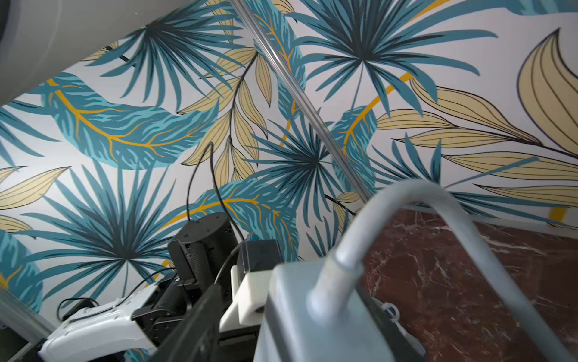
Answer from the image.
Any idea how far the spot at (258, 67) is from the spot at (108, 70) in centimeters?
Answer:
45.3 cm
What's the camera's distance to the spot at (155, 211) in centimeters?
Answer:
63.7 cm
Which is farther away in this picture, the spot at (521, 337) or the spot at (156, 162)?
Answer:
The spot at (156, 162)
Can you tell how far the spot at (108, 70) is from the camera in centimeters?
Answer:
58.9 cm
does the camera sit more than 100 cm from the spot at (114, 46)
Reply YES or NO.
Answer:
NO
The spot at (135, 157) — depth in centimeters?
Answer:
61.5 cm
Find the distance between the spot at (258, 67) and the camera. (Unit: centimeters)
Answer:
74.1 cm
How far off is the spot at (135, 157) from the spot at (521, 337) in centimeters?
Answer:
92.7 cm
